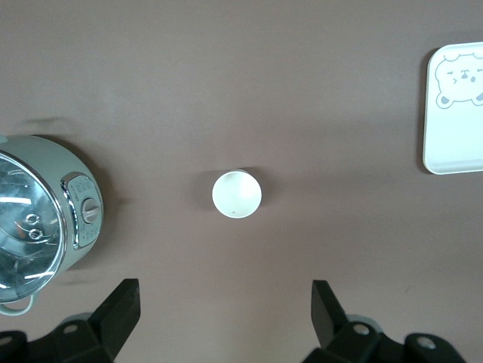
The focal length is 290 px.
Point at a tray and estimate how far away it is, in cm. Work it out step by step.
Pixel: (453, 155)
Endpoints: (452, 44), (452, 173)
Size in the image = 173 - 44 = 129 px
Real size ≈ 22.2 cm
Distance = focal length · real size / size in the image = 290 · 22.2 / 129 = 49.9 cm
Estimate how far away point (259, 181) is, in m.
0.541
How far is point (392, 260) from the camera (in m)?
0.580
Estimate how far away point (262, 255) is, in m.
0.574
